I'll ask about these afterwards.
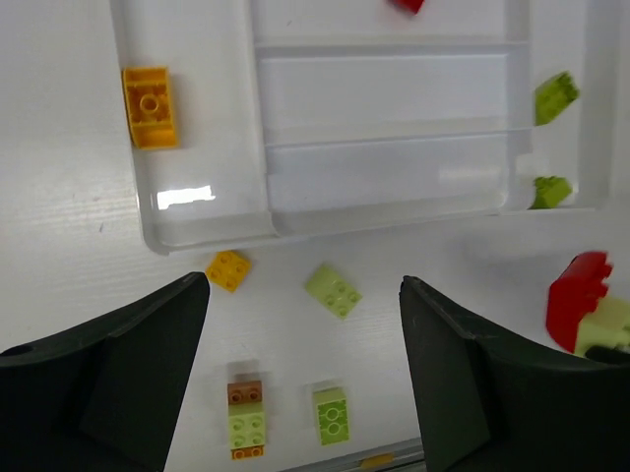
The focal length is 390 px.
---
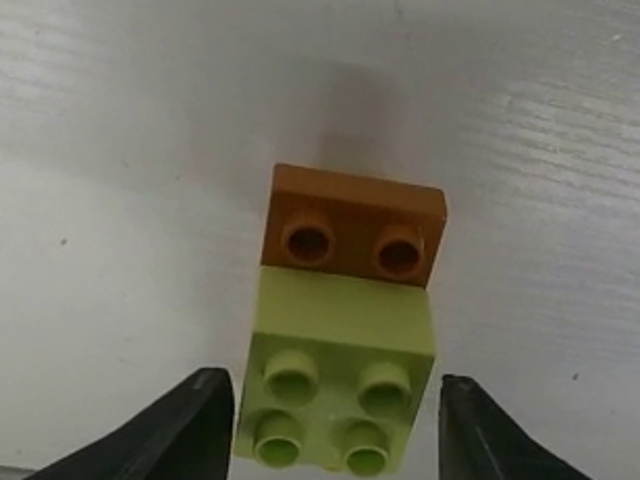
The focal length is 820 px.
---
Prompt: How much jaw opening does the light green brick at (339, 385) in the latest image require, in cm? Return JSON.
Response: {"answer_cm": 3.1}

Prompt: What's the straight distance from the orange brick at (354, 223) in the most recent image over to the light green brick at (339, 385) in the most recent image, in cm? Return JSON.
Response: {"answer_cm": 2.8}

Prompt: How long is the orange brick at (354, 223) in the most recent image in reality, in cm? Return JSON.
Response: {"answer_cm": 3.1}

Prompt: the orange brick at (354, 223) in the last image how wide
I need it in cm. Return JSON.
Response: {"answer_cm": 1.7}

